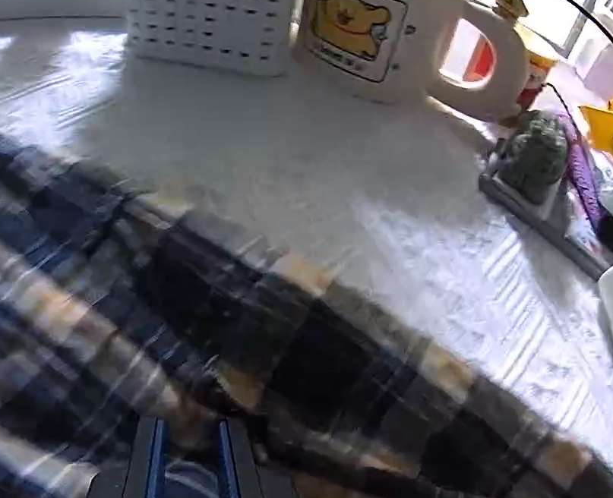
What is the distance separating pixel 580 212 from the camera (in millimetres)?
234

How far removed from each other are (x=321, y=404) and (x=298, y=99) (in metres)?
0.172

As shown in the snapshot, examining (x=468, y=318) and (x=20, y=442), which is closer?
(x=20, y=442)

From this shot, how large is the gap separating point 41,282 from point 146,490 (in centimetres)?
7.1

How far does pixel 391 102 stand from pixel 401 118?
0.014 metres

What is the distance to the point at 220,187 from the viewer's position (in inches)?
7.35

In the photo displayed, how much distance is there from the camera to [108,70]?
229 mm

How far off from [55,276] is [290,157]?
12.0 centimetres

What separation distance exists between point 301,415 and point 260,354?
0.066ft

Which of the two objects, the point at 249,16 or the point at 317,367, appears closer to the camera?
the point at 317,367

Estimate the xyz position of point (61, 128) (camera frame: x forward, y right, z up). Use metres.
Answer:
(0.190, -0.109, 0.059)

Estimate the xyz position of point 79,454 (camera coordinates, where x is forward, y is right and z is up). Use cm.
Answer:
(10.0, -5.6, -5.2)

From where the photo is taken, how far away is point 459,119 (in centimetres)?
27.7

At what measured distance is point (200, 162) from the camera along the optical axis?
194mm

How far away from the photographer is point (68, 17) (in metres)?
0.269

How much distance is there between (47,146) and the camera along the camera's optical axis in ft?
0.590

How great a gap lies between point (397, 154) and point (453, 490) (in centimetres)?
16.2

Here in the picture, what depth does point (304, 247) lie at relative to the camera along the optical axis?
0.177 metres

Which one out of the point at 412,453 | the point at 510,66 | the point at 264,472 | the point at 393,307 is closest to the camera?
the point at 264,472

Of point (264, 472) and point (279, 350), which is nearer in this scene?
point (264, 472)

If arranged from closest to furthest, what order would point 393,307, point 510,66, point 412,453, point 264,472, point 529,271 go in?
point 264,472 → point 412,453 → point 393,307 → point 529,271 → point 510,66

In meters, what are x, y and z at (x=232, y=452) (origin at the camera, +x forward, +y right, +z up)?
(0.095, -0.015, -0.045)

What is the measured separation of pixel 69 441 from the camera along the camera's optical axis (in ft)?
0.329
